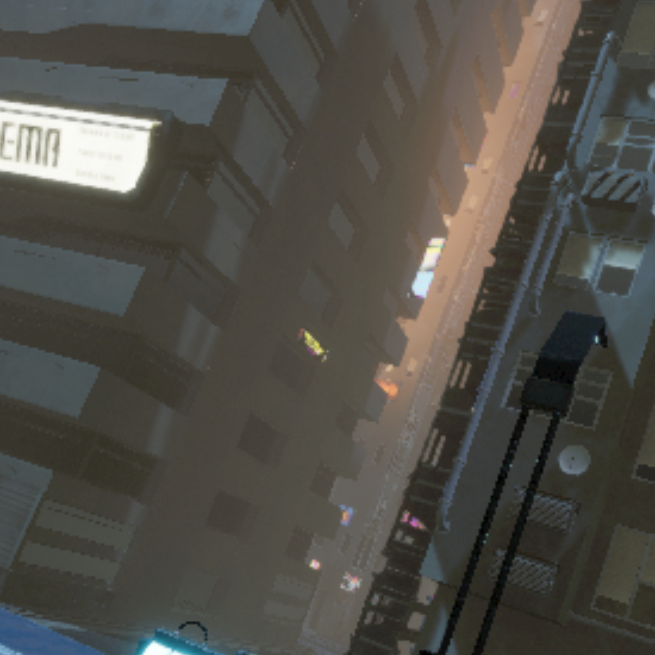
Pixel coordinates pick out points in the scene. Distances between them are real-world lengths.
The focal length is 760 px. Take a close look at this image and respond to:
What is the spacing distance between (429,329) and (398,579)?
34042mm

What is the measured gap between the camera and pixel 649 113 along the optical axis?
17.6m

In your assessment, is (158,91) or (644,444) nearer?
(644,444)

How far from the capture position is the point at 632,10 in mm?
19040

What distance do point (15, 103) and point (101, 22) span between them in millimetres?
3868

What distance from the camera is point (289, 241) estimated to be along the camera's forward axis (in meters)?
27.9

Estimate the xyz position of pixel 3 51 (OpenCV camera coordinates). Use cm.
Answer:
(-1085, -902, 3073)

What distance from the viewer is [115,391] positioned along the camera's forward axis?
2202cm

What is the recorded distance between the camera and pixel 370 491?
4643 centimetres

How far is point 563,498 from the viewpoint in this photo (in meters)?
14.2

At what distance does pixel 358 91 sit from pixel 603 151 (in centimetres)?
1402

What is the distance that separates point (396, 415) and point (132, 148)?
92.8 ft

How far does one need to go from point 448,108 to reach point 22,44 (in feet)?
56.7

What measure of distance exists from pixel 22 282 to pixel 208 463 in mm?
7579

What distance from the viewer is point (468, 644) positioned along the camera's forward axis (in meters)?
15.3

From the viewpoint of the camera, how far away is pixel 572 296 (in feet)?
53.7

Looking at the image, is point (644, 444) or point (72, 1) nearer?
point (644, 444)

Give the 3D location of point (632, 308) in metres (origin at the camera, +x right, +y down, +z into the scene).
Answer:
(6.44, -0.38, 15.72)

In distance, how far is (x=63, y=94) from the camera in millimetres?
26785

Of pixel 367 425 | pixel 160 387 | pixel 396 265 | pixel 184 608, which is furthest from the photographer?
pixel 367 425

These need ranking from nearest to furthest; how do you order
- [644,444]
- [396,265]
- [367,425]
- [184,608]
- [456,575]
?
1. [456,575]
2. [644,444]
3. [184,608]
4. [396,265]
5. [367,425]

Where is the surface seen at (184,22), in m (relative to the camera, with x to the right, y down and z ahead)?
(-3.99, -8.71, 25.97)

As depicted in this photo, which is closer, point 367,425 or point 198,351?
point 198,351
